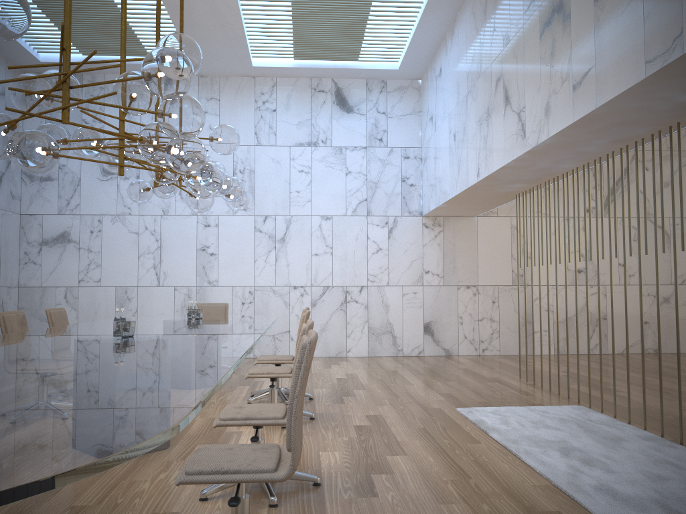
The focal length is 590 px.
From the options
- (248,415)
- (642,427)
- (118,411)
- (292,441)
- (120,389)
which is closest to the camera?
(118,411)

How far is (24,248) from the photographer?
33.5ft

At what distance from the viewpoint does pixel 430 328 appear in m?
10.6

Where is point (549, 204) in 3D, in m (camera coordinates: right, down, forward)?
(2.40, -0.61, 6.90)

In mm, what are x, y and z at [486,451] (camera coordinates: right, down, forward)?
(1046, 1423, 4343)

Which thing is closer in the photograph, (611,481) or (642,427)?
(611,481)

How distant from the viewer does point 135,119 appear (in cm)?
1045

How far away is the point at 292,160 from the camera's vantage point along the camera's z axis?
1059cm

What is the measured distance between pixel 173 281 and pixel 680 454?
8.20 metres

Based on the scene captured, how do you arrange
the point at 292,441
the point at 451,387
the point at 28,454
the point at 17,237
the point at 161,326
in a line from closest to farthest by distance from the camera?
the point at 28,454 < the point at 292,441 < the point at 161,326 < the point at 451,387 < the point at 17,237

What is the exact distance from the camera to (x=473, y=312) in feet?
35.0

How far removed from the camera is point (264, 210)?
10511 millimetres

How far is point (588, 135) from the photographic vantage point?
16.7ft

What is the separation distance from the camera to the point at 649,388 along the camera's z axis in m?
7.05

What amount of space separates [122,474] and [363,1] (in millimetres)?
6673

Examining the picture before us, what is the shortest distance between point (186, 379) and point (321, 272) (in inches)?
322

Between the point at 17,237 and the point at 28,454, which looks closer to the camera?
the point at 28,454

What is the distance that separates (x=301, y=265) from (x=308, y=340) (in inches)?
314

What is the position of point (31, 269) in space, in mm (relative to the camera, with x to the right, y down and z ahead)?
(-5348, 213, 10188)

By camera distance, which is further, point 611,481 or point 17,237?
point 17,237

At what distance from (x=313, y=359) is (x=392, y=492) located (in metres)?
6.77

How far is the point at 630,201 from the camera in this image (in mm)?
5212

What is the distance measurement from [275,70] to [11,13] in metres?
7.71
